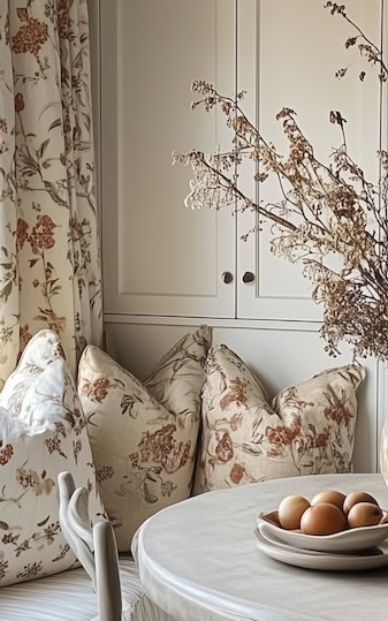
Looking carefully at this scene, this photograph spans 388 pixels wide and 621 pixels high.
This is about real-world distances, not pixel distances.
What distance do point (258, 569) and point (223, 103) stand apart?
780 mm

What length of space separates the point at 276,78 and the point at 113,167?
0.55 meters

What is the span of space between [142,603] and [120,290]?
103 centimetres

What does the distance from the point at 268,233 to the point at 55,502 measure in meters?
1.01

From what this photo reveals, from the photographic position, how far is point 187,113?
303 cm

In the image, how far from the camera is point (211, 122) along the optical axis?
3008 millimetres

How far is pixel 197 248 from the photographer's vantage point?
9.98ft

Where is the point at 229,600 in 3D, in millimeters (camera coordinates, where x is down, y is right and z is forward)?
(385, 47, 1430)

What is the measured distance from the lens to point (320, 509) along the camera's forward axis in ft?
5.12

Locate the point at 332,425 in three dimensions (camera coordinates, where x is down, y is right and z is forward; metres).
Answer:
(0.30, 0.36, 2.77)

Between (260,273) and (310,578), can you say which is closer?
(310,578)

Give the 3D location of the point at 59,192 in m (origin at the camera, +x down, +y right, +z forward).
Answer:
(-0.32, -0.37, 2.92)

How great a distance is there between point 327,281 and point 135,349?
1.54 meters

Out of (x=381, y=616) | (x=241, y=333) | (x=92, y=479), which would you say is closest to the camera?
(x=381, y=616)

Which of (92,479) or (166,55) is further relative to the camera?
(166,55)

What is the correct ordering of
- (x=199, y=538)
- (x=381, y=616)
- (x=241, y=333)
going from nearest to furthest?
(x=381, y=616), (x=199, y=538), (x=241, y=333)

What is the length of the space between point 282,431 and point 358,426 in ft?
0.87

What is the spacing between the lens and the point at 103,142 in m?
3.14

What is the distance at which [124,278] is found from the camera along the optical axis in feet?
10.3

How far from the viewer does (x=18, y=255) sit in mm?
2922

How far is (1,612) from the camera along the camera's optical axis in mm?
2191

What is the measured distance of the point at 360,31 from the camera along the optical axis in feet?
8.86
